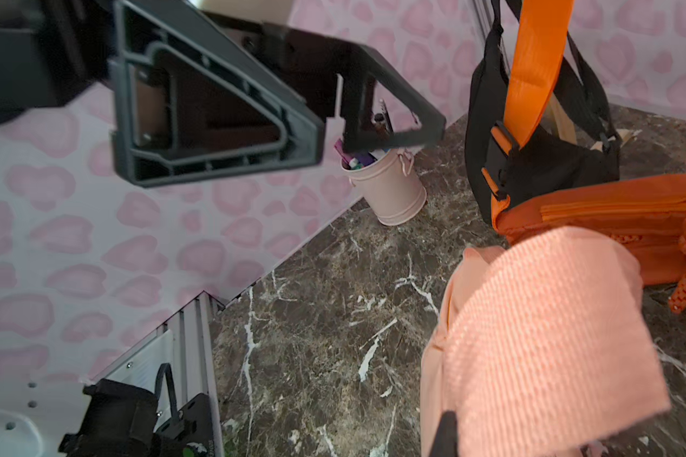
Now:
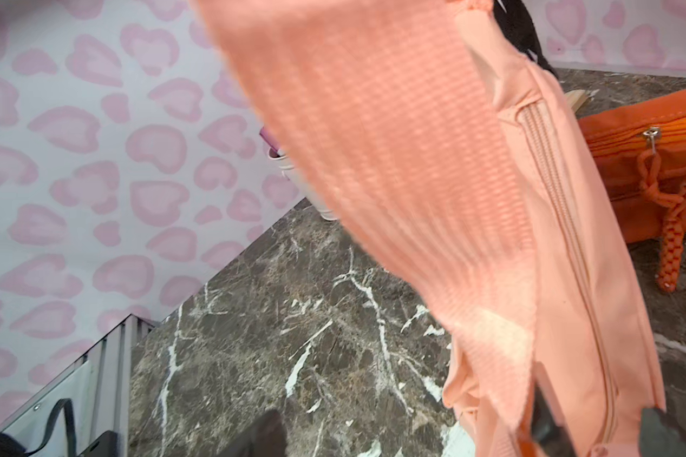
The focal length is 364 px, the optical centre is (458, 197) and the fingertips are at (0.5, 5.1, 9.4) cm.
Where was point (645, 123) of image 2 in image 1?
out of view
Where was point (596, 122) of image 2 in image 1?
[651, 185]
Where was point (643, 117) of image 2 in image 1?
out of view
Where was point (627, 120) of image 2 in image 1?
[679, 188]
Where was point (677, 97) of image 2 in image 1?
out of view
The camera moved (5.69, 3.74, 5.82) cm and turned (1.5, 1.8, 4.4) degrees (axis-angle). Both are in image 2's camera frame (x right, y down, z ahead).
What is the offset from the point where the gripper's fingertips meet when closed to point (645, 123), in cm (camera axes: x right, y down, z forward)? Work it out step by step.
Match in image 1: out of view, so can't triangulate
Depth by eye ~ 24.8 cm
Right of the camera ~ 12.7 cm
Down from the camera ~ -4.7 cm
Offset = (right, down, depth) - fingertips = (12.7, -4.7, 24.8) - (0.5, 5.1, 9.4) = (12.2, -9.8, 15.4) cm
Would the fingertips close on that exact spot? no
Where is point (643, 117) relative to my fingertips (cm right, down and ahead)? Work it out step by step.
Match in image 1: out of view, so can't triangulate
Depth by eye ~ 25.1 cm
Right of the camera ~ 12.7 cm
Down from the camera ~ -5.1 cm
Offset = (right, down, depth) - fingertips = (12.7, -5.1, 25.1) - (0.5, 5.1, 9.4) = (12.2, -10.2, 15.7) cm
Would the fingertips close on that exact spot? no
